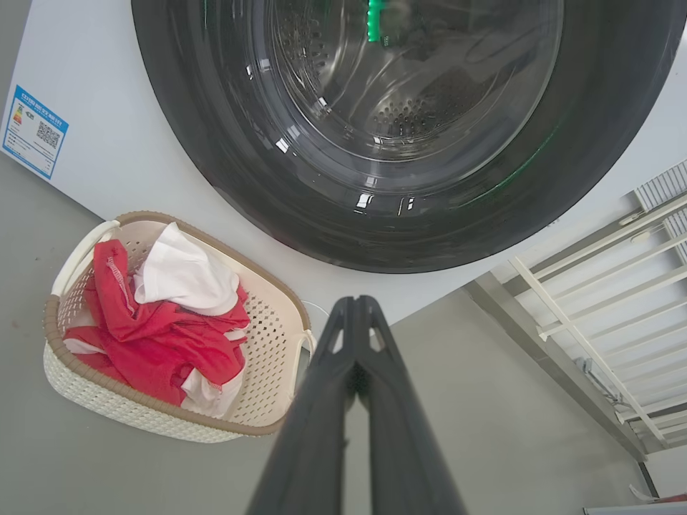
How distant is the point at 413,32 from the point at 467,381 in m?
1.176

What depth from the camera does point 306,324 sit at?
0.548 m

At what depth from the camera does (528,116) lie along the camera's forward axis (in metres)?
0.384

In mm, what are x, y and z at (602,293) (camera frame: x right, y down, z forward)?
(1378, 191, 1746)

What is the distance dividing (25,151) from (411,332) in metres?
0.974

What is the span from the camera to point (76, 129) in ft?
1.446

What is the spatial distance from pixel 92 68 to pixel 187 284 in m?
0.269

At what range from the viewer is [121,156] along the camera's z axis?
0.458 m

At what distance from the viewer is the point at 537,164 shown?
0.395 m

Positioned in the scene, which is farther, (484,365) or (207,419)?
(484,365)

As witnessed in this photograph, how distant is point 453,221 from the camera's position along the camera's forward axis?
0.449 m

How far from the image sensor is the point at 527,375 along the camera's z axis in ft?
5.705

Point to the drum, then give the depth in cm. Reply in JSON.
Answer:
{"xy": [419, 114], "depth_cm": 43.3}

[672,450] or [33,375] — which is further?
[672,450]

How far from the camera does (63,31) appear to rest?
375 millimetres

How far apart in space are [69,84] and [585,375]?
258.8 cm

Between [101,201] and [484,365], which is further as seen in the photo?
[484,365]

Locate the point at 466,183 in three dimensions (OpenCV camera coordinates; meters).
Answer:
(0.157, -0.094, 0.438)
